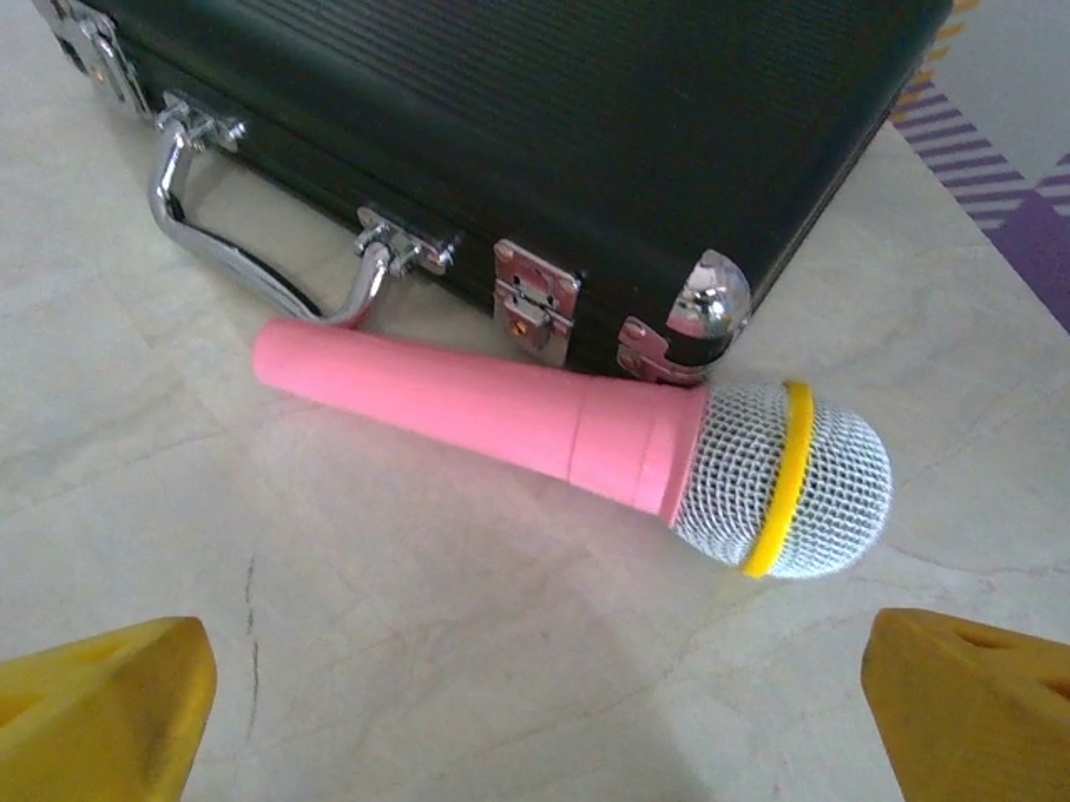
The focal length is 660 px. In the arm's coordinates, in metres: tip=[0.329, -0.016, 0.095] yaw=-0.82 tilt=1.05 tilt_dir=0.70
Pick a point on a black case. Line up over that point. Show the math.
Black case: pixel (500, 117)
Where the gripper would land: (514, 729)
Offset right in the image: about -0.007 m
Offset up in the image: about 0.148 m
Image right, in the arm's axes = (cos(yaw), sin(yaw)) = (cos(-0.82), sin(-0.82)) = (0.682, -0.731)
Image up, in the arm's axes = (-sin(yaw), cos(yaw)) = (0.731, 0.682)
Move = offset right * image right + offset up * image up = -0.007 * (0.682, -0.731) + 0.148 * (0.731, 0.682) = (0.103, 0.106) m
Goal = tip + move = (0.329, -0.016) + (0.103, 0.106) = (0.432, 0.090) m
Length of the move = sqrt(0.103^2 + 0.106^2) = 0.148 m
Lined up before the move (within 0.02 m)? 0.148 >= 0.02, so no
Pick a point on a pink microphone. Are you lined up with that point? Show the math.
Pink microphone: pixel (552, 426)
Where the gripper would land: (514, 729)
Offset right in the image: about 0.008 m
Offset up in the image: about 0.068 m
Image right, in the arm's axes = (cos(yaw), sin(yaw)) = (cos(-0.82), sin(-0.82)) = (0.682, -0.731)
Image up, in the arm's axes = (-sin(yaw), cos(yaw)) = (0.731, 0.682)
Move = offset right * image right + offset up * image up = 0.008 * (0.682, -0.731) + 0.068 * (0.731, 0.682) = (0.055, 0.041) m
Goal = tip + move = (0.329, -0.016) + (0.055, 0.041) = (0.384, 0.025) m
Length of the move = sqrt(0.055^2 + 0.041^2) = 0.069 m
Lined up (within 0.02 m)? 0.069 >= 0.02, so no
